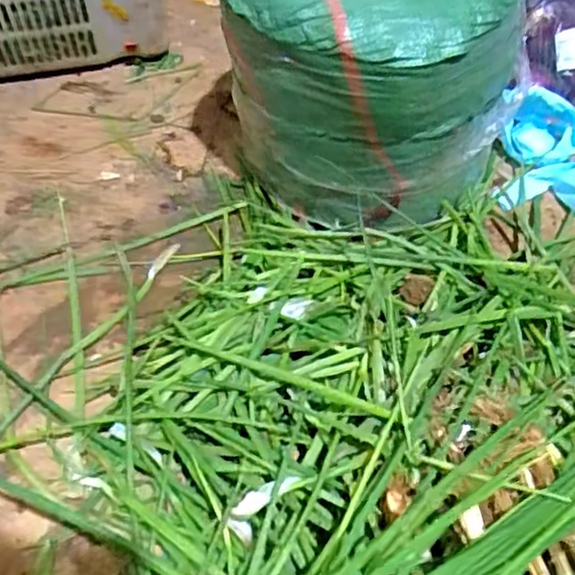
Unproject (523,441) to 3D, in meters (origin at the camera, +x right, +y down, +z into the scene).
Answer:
(0.179, 0.117, 0.472)

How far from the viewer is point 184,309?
0.620m

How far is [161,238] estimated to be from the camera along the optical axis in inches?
27.29

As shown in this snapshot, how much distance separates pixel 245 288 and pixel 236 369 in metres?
0.093

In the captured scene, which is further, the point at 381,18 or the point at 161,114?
the point at 161,114

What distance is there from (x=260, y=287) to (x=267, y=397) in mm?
109

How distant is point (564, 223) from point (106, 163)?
0.540 m

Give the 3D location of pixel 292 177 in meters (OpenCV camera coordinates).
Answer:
(0.006, -0.116, 0.665)

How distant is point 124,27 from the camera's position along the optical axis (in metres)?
0.864

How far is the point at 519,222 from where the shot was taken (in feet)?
2.313

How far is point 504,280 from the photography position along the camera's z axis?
59.7 cm

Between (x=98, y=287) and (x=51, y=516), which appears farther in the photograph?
(x=98, y=287)

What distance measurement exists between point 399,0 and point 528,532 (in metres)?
0.433

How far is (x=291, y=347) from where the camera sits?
22.33 inches

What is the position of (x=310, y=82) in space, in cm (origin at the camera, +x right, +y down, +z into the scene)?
(2.1, -18.5, 56.4)

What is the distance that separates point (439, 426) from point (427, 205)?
25.8 centimetres

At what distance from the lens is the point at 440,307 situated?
570 millimetres

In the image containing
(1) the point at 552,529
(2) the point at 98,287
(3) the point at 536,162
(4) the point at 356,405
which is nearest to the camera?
(1) the point at 552,529

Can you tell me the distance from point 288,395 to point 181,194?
31.3cm

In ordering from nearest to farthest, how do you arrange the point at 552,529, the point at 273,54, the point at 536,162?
1. the point at 552,529
2. the point at 273,54
3. the point at 536,162

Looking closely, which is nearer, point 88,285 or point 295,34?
point 295,34

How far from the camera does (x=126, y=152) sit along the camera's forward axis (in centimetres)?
78.0

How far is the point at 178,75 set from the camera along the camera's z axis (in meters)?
0.873
